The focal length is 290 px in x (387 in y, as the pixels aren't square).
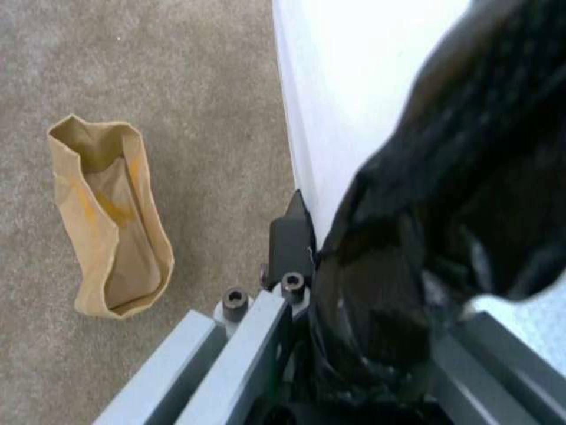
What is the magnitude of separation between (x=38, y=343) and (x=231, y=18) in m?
0.44

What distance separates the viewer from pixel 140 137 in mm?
321

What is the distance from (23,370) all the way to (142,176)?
7.32 inches

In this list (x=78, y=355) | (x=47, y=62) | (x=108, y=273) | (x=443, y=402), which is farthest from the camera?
(x=47, y=62)

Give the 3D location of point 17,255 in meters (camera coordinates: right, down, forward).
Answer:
(-0.288, 0.035, 0.309)

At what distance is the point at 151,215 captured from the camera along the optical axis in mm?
308

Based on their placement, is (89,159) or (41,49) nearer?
(89,159)

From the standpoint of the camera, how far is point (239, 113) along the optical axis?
1.495 feet

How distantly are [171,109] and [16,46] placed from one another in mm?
193

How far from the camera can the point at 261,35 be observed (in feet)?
1.69

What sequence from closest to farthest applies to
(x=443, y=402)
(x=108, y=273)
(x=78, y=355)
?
(x=443, y=402)
(x=108, y=273)
(x=78, y=355)

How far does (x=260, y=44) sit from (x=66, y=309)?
414 mm

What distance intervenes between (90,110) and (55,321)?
203 mm

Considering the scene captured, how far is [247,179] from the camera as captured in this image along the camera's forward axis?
1.412ft

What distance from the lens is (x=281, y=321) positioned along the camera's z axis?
8.3 centimetres

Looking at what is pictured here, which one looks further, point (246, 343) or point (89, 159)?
point (89, 159)

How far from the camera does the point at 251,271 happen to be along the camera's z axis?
395 mm

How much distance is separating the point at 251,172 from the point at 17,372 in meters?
0.31

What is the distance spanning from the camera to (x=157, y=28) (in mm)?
445

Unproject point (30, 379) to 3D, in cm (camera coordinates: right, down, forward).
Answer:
(-25.3, 12.6, 28.7)

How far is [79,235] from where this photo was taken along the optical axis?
1.067ft

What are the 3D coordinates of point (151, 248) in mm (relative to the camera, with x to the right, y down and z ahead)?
(-156, 32, 341)
